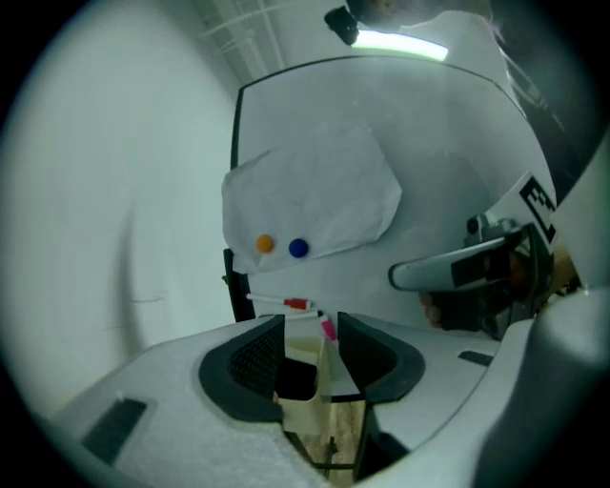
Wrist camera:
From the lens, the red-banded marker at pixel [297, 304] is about 20.7 centimeters away.
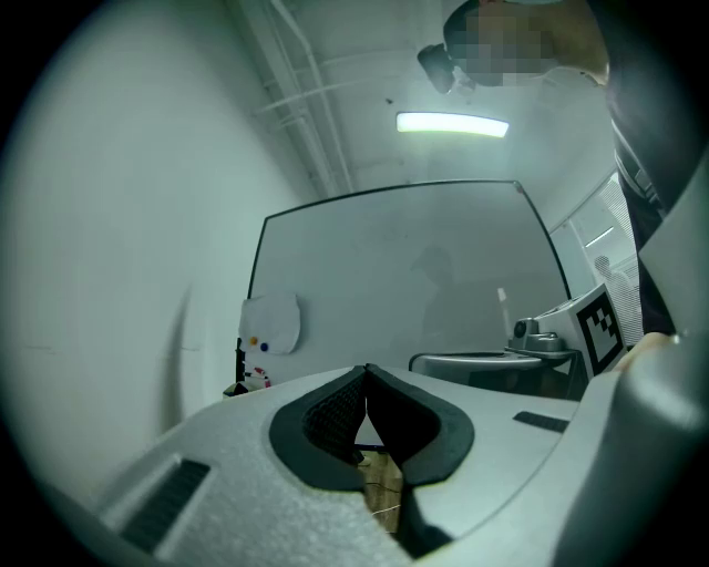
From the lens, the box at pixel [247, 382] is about 49.9 centimeters away.
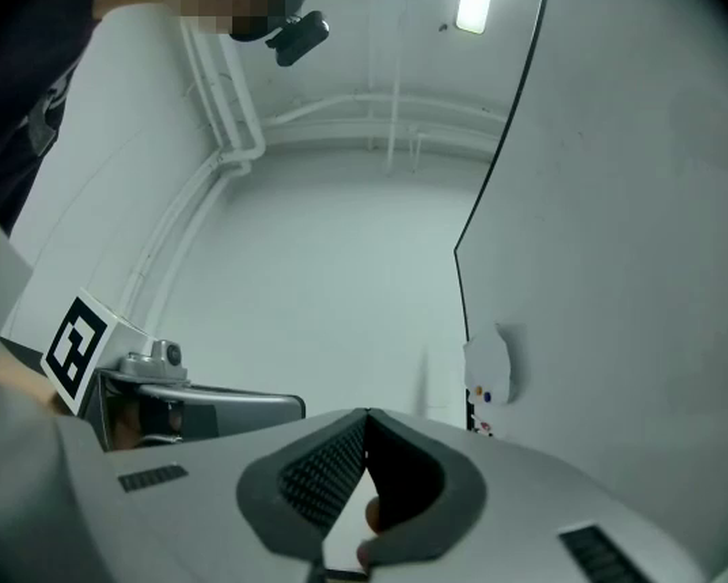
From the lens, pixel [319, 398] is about 99.9 centimeters away.
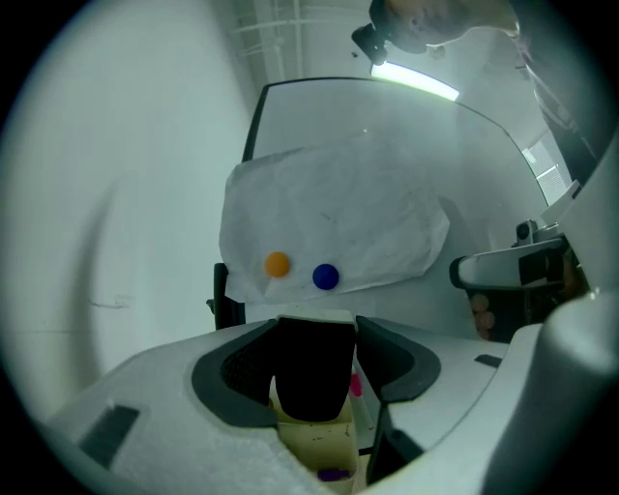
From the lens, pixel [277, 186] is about 19.2 centimeters away.
